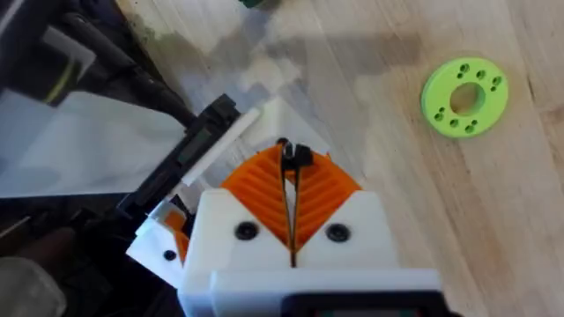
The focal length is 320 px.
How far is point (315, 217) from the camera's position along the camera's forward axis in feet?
0.520

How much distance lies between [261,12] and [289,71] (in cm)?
7.1

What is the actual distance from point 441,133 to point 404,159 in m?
0.053

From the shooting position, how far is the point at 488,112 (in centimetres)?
35.7

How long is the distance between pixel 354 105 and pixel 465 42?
136 millimetres

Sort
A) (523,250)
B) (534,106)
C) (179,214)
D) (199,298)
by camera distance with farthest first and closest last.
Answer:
(523,250) → (534,106) → (179,214) → (199,298)

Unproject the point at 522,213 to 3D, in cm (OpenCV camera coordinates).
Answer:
(30.3, 7.7, 41.2)

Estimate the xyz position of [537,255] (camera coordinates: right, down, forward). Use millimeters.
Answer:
(335, 136, 429)

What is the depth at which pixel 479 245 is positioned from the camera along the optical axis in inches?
16.90

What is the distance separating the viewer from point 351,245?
13.4cm

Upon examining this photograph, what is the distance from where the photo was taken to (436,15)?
0.349 meters

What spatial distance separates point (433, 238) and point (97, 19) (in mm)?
495

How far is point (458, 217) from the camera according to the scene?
1.375ft

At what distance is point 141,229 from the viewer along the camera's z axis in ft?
0.785

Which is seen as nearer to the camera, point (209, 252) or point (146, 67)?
point (209, 252)

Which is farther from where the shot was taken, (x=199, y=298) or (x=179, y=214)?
(x=179, y=214)

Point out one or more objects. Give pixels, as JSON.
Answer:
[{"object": "small black screw", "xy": [295, 158]}]

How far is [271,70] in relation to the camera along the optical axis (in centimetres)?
37.7
